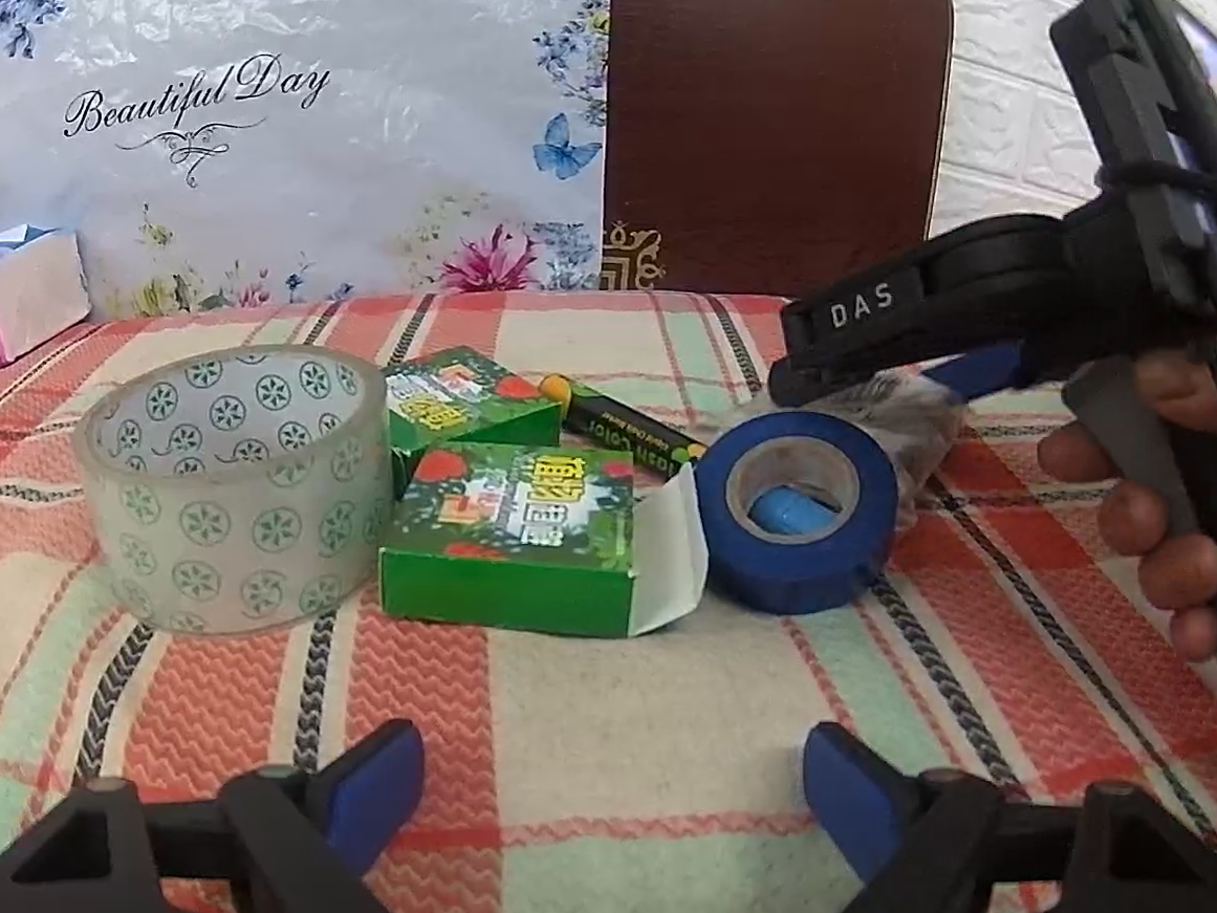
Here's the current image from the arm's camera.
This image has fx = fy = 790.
Is the width of the blue tape roll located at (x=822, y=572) larger than 0.1 metres? Reply YES or NO. -> NO
hey, quick one: if someone slid the blue tape roll over to the floral board located at (x=350, y=90), would it be getting closer to the camera or farther from it? -> farther
Taking the floral board located at (x=350, y=90) as the fixed target, in which direction, right or left, must the blue tape roll travel within the frame? -> left
